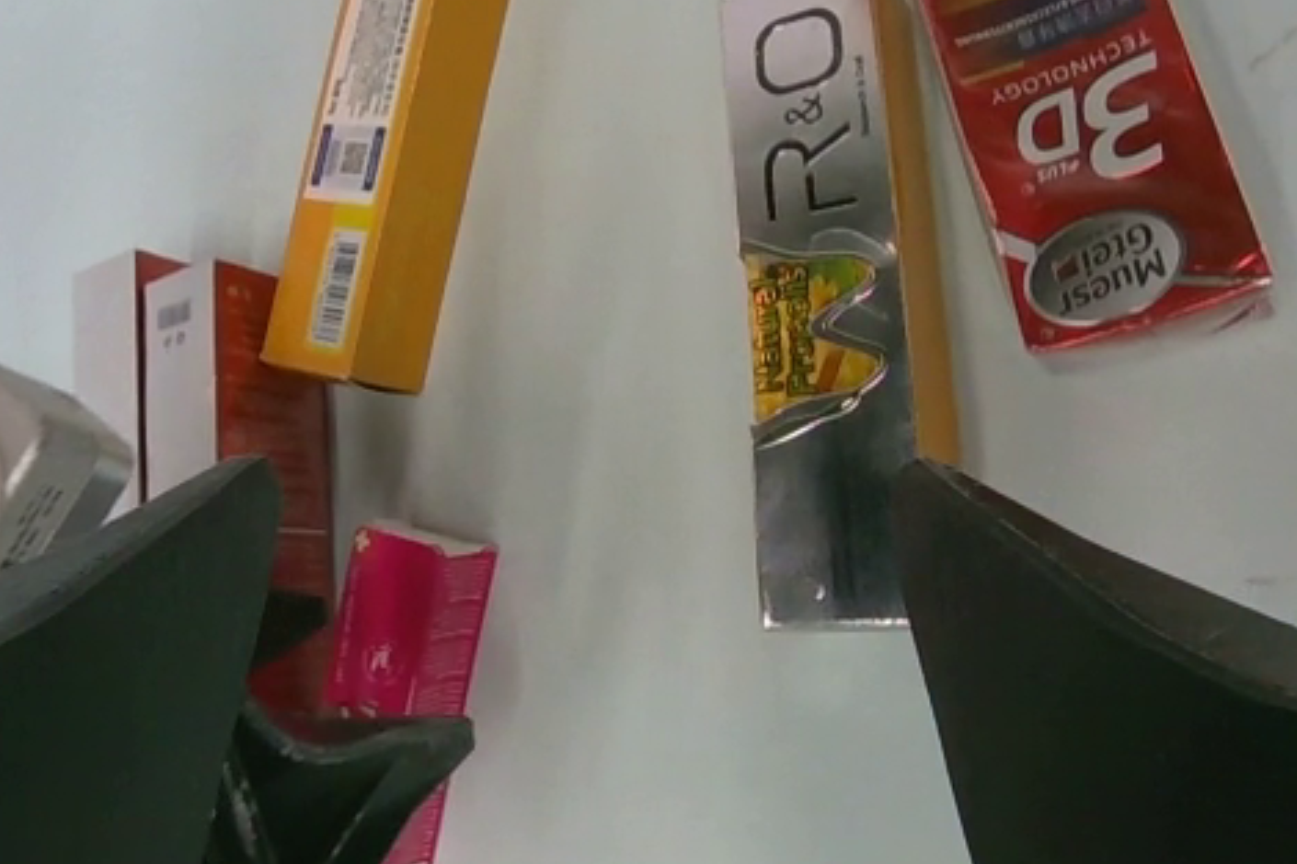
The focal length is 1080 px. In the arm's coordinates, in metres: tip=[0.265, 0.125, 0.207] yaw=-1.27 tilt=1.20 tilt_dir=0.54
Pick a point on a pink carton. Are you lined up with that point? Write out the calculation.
Pink carton: at (415, 586)
Spot straight below the gripper: (947, 553)
Gap right in the image ~ -0.166 m
Gap up in the image ~ -0.006 m
Image right, in the arm's axes = (cos(yaw), sin(yaw)) = (cos(-1.27), sin(-1.27)) = (0.296, -0.955)
Image up, in the arm's axes = (-sin(yaw), cos(yaw)) = (0.955, 0.296)
Move = gap right * image right + gap up * image up = -0.166 * (0.296, -0.955) + (-0.006) * (0.955, 0.296) = (-0.055, 0.157) m
Target = tip + move = (0.265, 0.125) + (-0.055, 0.157) = (0.210, 0.282) m
Length of the move = sqrt((-0.055)**2 + 0.157**2) = 0.166 m
Lined up (within 0.02 m)? 0.166 >= 0.02, so no
